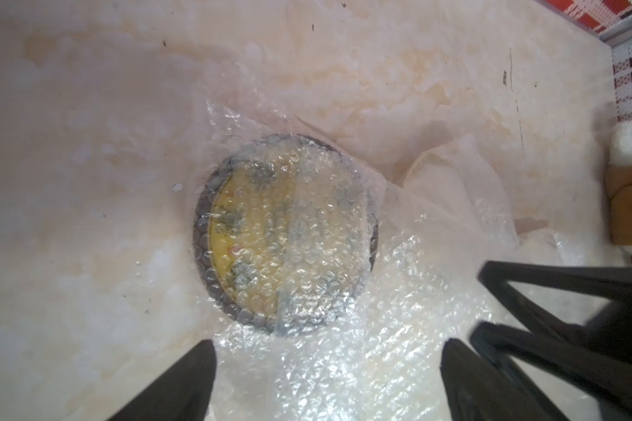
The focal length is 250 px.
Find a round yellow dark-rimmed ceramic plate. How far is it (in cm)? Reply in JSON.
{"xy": [246, 224], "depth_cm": 20.0}
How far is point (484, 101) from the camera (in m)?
0.335
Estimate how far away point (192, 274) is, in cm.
18.3
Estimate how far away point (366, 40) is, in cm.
26.2
